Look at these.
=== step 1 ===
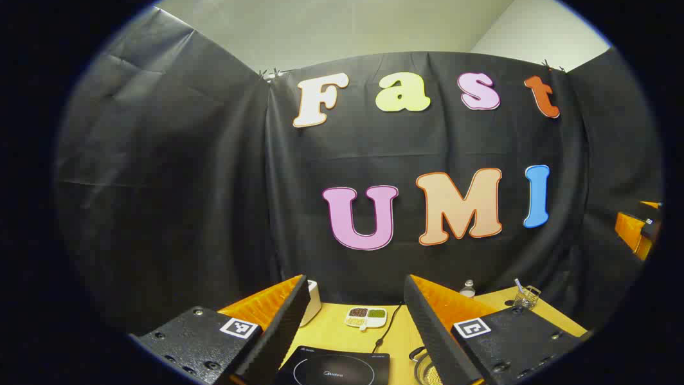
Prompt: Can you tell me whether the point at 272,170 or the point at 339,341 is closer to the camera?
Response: The point at 339,341

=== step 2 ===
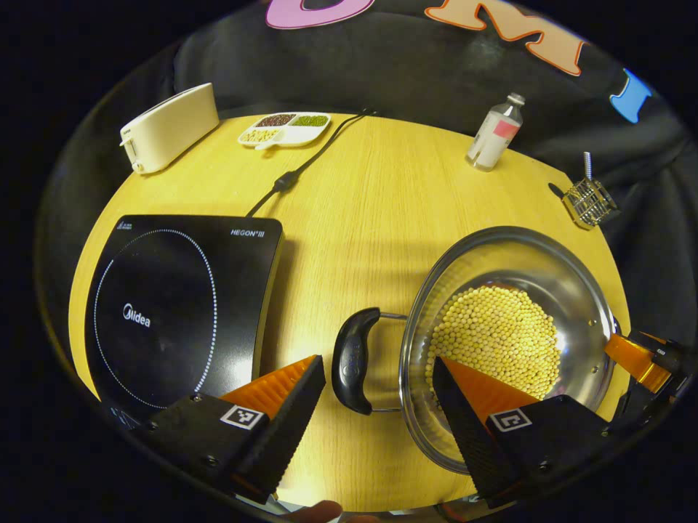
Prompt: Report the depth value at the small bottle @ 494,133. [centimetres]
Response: 28.0cm

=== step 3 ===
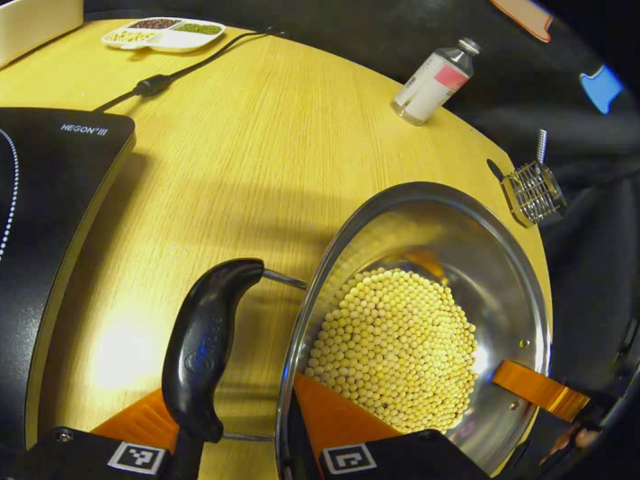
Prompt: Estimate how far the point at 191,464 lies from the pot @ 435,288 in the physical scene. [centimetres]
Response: 23.3cm

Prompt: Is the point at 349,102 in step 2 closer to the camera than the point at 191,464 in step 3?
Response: No

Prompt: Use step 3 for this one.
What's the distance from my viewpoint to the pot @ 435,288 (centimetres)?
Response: 24.0cm

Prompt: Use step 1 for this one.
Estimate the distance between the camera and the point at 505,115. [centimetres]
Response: 67.0cm

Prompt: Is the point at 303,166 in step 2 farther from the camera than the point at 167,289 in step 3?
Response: Yes

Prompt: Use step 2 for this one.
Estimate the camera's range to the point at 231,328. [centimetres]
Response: 15.5cm

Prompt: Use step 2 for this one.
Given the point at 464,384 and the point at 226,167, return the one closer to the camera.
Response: The point at 464,384

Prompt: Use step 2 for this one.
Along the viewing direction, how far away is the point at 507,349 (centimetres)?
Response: 18.2cm

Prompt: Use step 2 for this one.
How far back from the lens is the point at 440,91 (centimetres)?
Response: 35.8cm

